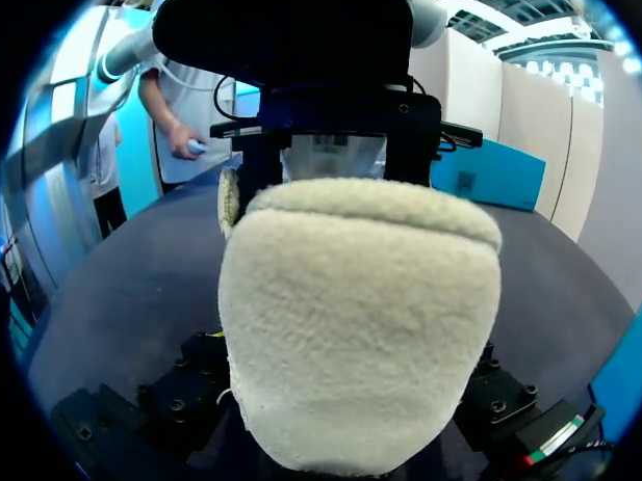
range to pixel (197, 338) - 6.9 cm.
dist pixel (212, 299) to pixel (508, 170) - 55.5 cm.
depth at pixel (266, 125) - 8.4 cm.
pixel (508, 170) depth estimate - 32.6 cm.
